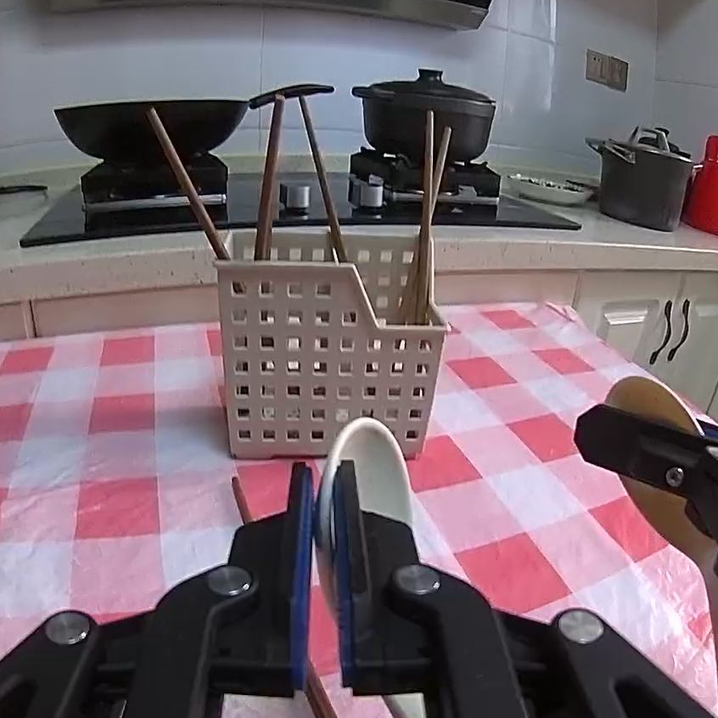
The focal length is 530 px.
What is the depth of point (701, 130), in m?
1.14
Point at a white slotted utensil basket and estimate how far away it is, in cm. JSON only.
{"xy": [314, 356], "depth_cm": 33.3}
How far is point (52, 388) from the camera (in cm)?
43.9
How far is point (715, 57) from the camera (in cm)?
100.3
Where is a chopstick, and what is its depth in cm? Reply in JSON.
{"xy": [177, 169], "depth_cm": 28.2}
